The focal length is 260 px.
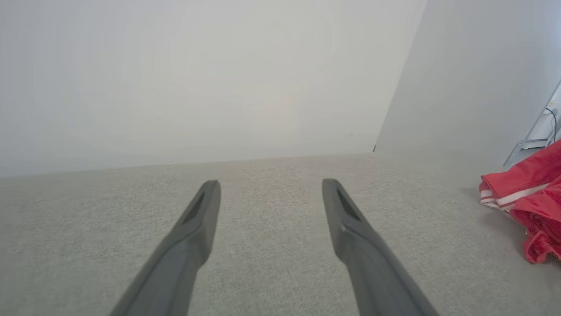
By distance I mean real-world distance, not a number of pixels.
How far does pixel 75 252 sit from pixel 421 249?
32.0cm

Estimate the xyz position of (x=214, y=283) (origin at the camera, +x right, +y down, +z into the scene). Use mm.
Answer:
(-52, 99, 204)

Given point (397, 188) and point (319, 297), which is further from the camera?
point (397, 188)

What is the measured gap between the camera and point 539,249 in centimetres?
26.1

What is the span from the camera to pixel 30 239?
0.736 feet

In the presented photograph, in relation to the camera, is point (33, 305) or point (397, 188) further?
point (397, 188)

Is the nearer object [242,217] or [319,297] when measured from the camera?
[319,297]

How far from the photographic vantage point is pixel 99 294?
188mm

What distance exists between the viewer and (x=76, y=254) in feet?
0.71

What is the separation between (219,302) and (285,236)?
8.3 centimetres

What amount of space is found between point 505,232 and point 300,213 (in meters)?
0.23

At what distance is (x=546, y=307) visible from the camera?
0.22m

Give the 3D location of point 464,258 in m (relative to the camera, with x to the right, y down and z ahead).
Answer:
(0.179, 0.098, 0.250)

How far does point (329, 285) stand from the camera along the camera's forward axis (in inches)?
8.37

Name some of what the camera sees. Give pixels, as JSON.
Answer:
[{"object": "wall", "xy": [176, 68]}]

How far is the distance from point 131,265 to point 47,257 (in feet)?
0.25

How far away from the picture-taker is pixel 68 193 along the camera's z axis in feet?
0.94

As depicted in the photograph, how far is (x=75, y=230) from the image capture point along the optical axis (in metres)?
0.24
